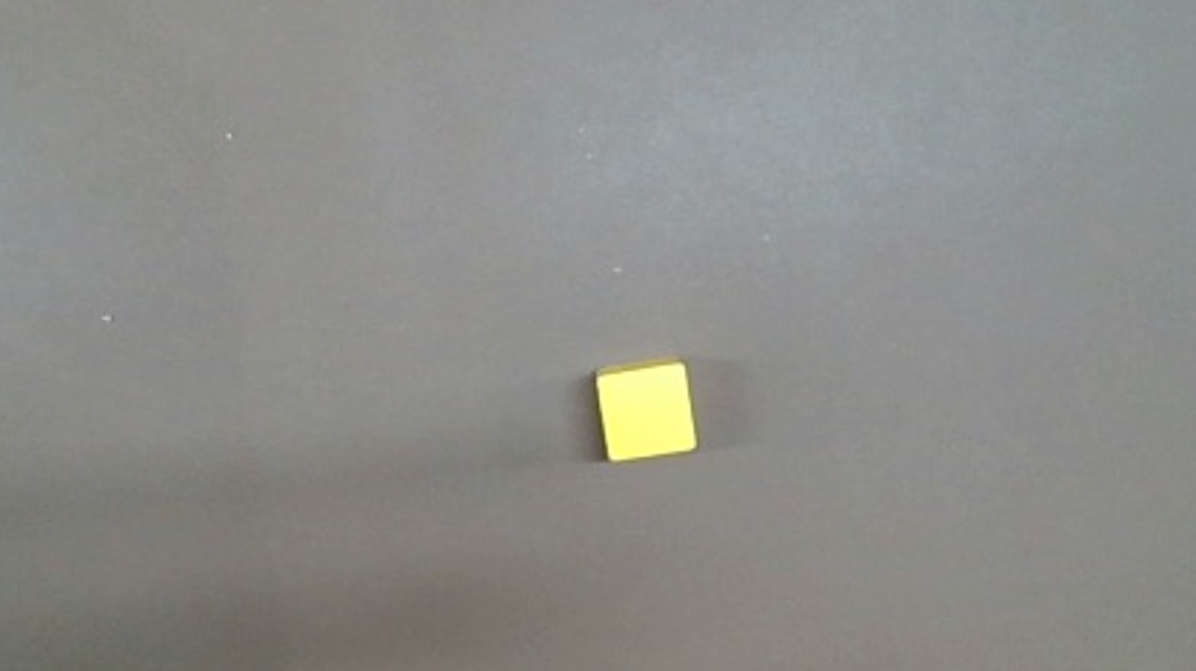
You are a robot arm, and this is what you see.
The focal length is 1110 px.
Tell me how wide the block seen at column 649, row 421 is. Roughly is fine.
5 cm, roughly.

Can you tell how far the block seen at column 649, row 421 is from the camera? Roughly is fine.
Close to 63 cm.

